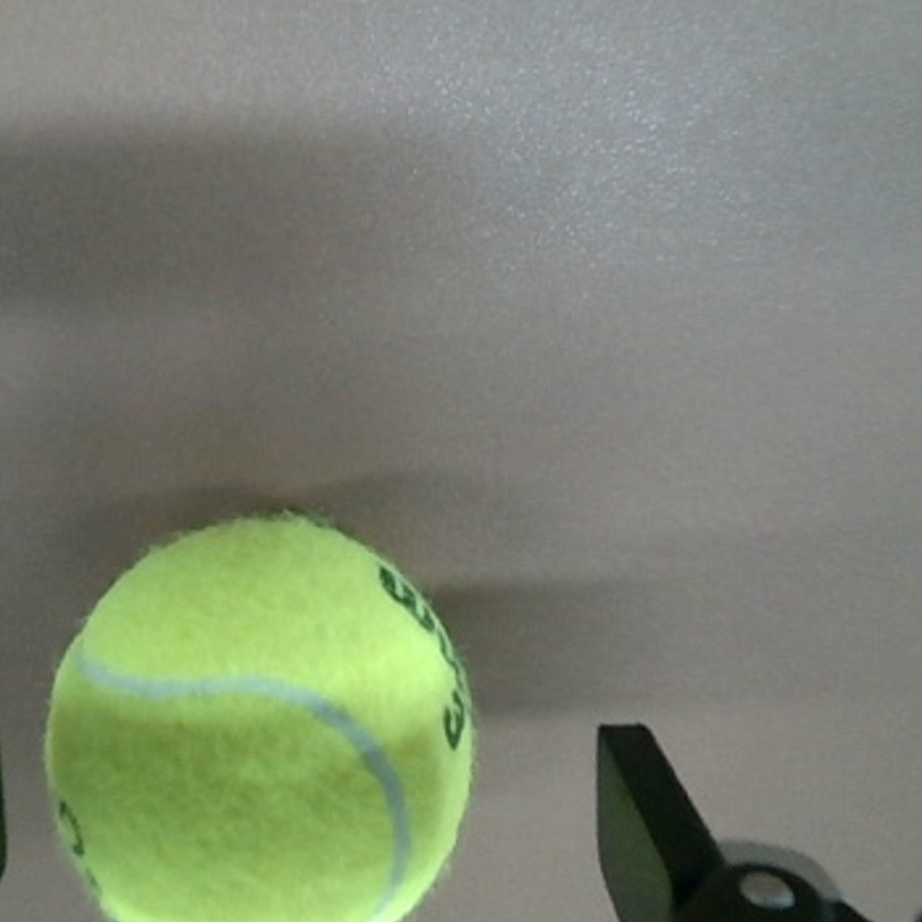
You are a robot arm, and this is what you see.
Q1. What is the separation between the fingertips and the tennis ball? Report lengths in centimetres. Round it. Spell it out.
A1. three centimetres

